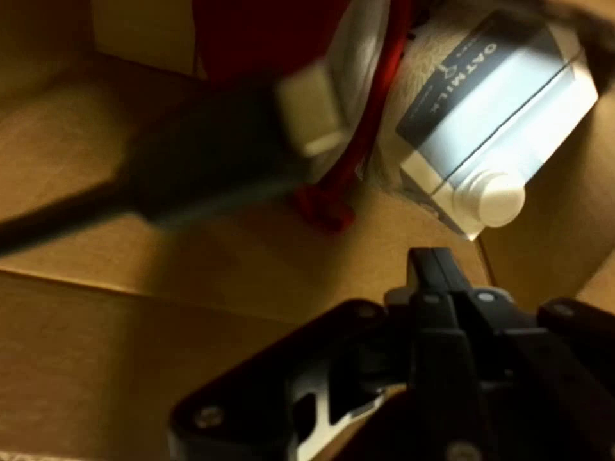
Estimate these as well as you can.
Measured from the camera, the point at (75, 61) is 36.1 centimeters away.
Measured from the camera, the point at (115, 404) is 16.9 centimeters away.
Measured from the camera, the cardboard wall @ (601, 185) is 20.1 centimeters away.
Measured from the camera, the point at (287, 19) is 24.3 centimeters away.
Measured from the camera, the point at (565, 83) is 20.2 centimeters away.
Measured from the camera, the point at (36, 268) is 21.4 centimeters away.
In this image, the depth of the point at (327, 38) is roughly 22.7 centimeters.
The range from the camera to the point at (201, 417) is 8.7 centimeters.
